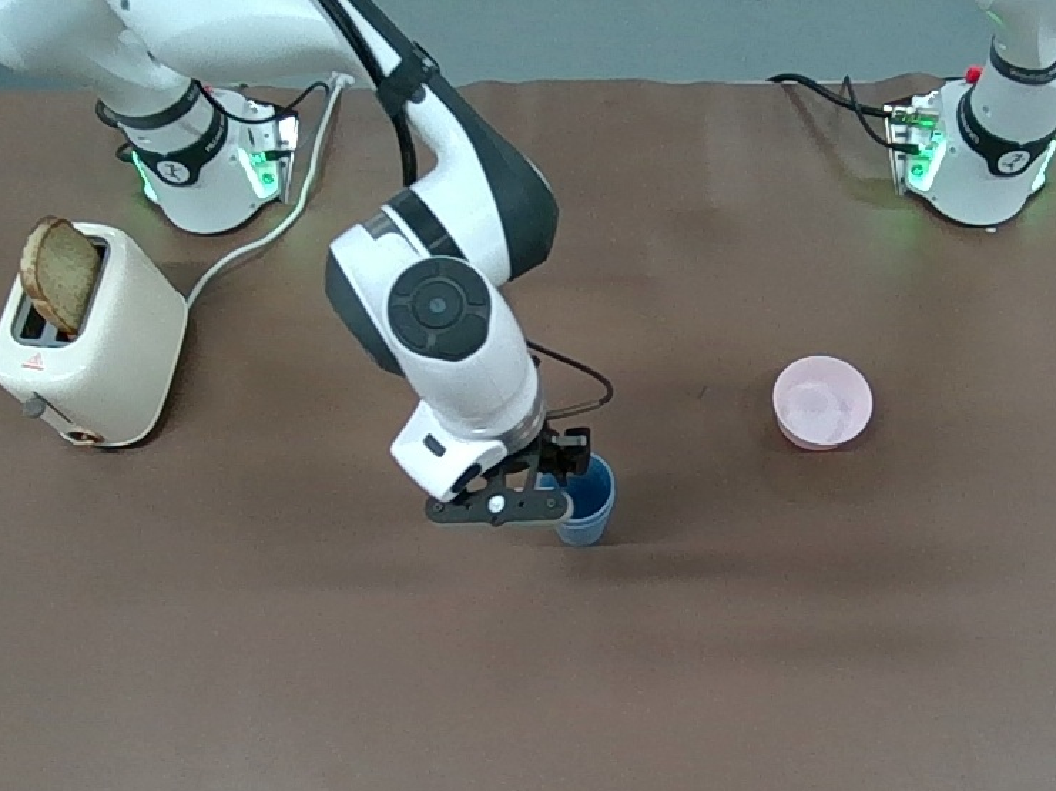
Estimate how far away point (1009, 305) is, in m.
1.239
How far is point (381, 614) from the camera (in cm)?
110.9
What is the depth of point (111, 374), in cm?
109.0
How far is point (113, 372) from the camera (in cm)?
109.0
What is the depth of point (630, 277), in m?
1.252
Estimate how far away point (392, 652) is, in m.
1.093
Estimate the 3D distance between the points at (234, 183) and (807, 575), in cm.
90.4
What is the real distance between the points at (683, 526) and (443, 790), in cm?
41.1
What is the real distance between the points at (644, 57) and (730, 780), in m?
2.068
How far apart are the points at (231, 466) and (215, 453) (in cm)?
2.8
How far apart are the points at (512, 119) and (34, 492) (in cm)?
81.4
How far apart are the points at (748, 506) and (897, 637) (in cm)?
22.9
